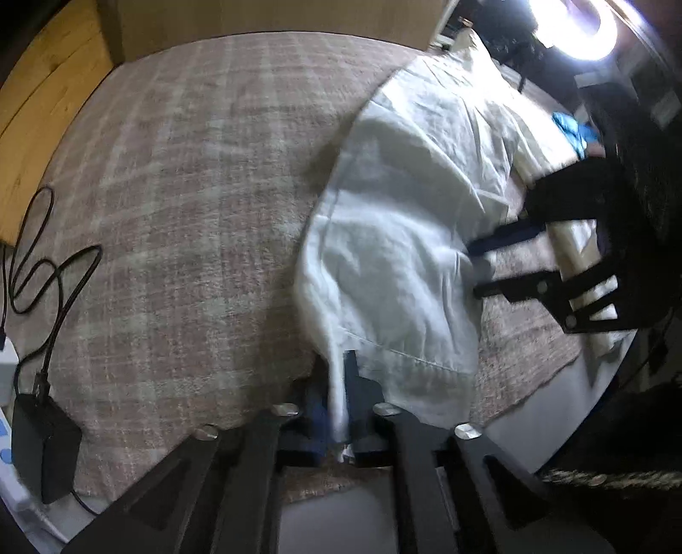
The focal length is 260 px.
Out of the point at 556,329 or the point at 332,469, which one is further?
the point at 556,329

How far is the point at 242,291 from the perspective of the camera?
130 mm

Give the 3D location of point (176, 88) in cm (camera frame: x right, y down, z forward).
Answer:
(-16.7, -20.5, 17.2)

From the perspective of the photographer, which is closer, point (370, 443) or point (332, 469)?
point (370, 443)

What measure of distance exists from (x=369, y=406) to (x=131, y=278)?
14.2 cm

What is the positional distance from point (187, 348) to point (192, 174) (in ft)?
0.370

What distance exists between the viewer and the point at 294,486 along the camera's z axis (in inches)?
4.31

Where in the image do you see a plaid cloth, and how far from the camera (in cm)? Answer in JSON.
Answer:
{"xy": [179, 204], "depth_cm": 13.6}

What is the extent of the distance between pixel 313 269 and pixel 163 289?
0.084 meters

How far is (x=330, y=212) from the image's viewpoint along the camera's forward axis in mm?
146

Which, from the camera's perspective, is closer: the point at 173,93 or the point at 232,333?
the point at 232,333

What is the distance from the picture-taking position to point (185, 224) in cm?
13.3

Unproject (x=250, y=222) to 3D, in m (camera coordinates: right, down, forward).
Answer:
(-0.050, -0.037, 0.142)

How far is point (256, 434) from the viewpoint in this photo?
64 millimetres

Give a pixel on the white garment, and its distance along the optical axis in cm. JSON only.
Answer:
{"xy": [396, 255], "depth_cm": 13.9}

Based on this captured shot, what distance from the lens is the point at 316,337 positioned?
113mm

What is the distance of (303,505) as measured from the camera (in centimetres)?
10.6

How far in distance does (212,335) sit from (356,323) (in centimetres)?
7.4

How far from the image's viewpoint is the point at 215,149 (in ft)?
0.502
